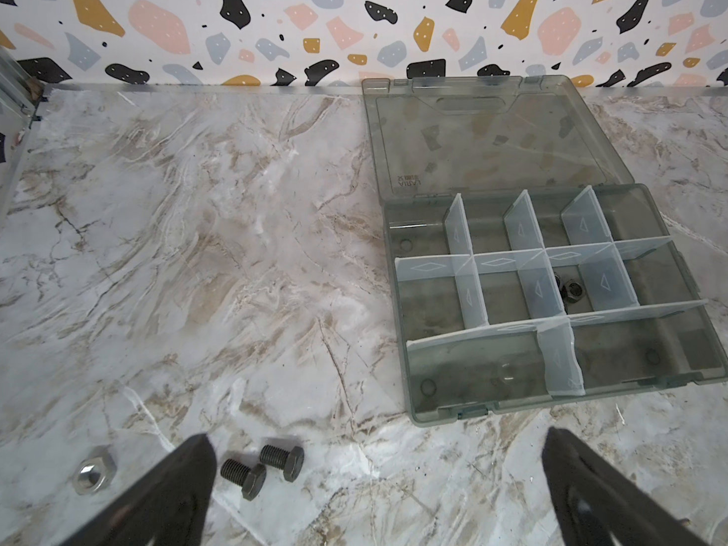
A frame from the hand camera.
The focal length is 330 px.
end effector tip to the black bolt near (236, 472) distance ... 0.24 m
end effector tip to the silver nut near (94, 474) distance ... 0.31 m
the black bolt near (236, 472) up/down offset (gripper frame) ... down: 0.18 m
